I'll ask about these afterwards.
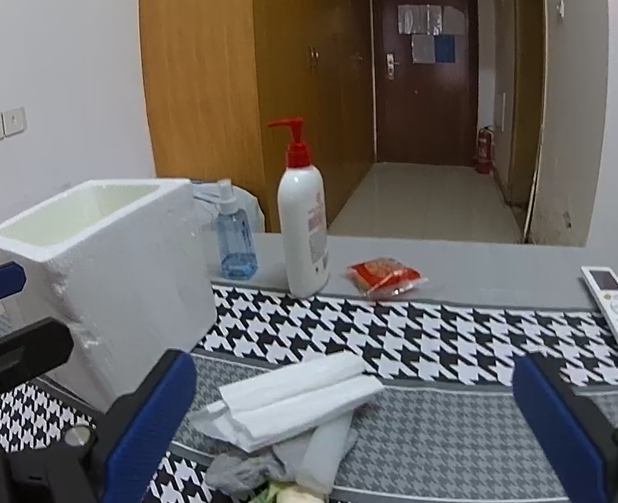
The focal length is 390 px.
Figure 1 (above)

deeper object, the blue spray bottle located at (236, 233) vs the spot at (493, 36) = The spot at (493, 36)
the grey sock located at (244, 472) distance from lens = 20.2 cm
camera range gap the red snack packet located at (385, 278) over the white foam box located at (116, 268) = 14.8 cm
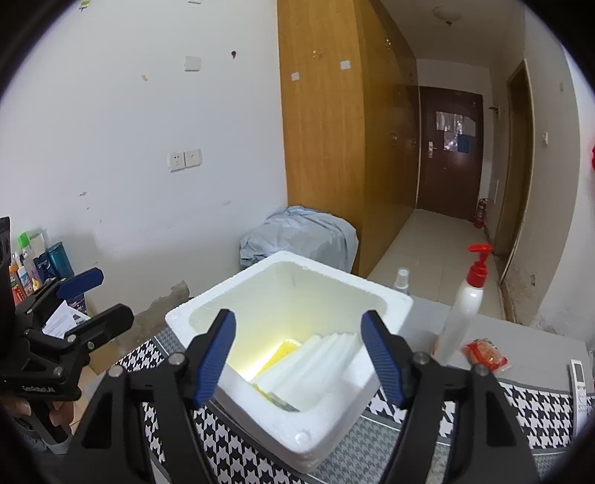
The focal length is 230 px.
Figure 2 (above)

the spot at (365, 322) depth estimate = 11.0 cm
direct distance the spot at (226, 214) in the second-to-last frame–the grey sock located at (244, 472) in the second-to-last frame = 32.8 cm
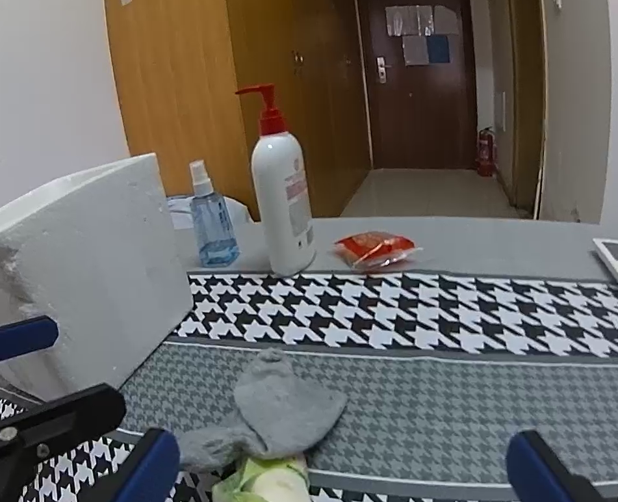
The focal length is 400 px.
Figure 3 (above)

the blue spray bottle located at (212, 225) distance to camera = 46.2 cm
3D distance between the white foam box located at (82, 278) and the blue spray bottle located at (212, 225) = 21.3 cm
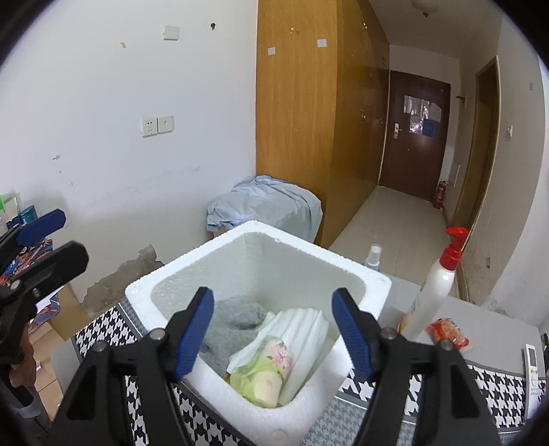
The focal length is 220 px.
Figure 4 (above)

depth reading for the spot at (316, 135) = 124.6 cm
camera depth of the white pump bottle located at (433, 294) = 20.7 cm
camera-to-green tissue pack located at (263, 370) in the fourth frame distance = 15.4 cm
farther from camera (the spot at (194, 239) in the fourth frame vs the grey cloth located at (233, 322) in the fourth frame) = The spot at (194, 239) in the fourth frame
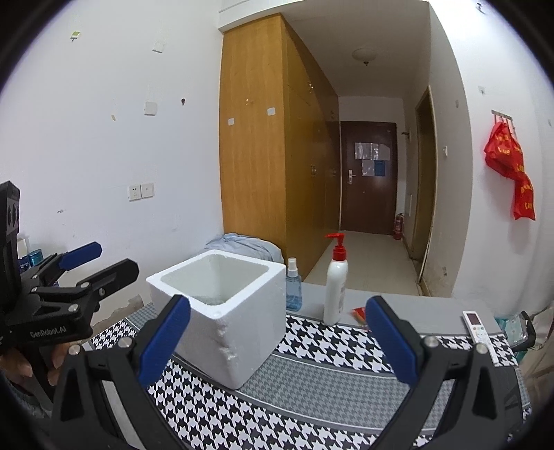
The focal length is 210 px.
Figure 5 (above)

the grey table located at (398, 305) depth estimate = 45.8 cm
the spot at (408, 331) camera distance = 7.0 cm
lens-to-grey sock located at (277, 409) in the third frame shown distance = 21.4 cm
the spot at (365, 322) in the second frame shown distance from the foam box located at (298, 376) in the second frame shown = 13.3 cm
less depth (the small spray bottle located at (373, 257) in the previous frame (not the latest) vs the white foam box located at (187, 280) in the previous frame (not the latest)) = The white foam box
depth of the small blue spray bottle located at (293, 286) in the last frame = 47.6 cm
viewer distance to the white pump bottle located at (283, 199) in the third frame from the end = 38.9 cm
